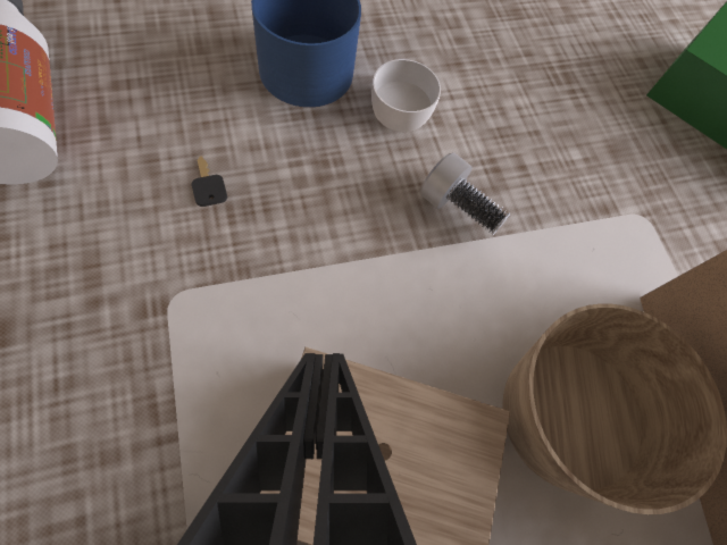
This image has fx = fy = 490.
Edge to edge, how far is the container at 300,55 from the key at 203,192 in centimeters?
7.9
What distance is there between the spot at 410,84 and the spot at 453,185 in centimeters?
11.4
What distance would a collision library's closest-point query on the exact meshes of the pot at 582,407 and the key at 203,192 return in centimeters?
22.6
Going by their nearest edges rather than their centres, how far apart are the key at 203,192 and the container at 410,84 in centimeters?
12.9
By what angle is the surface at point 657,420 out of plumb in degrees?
8
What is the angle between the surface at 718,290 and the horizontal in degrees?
90
